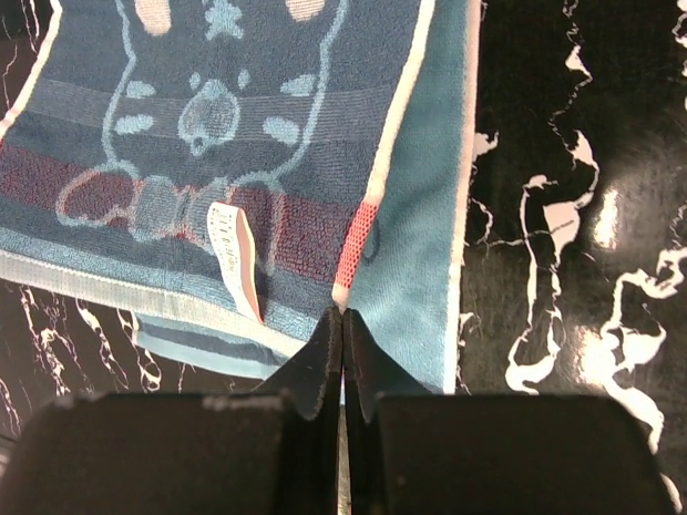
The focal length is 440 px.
**Find the towel. Give the pixel, then the depth in cm. Write "not visible" for anything that's not in the picture.**
(211, 126), 22.1 cm

**does the point at (132, 114) exceed 34 cm in distance from the camera
Yes or no?**
no

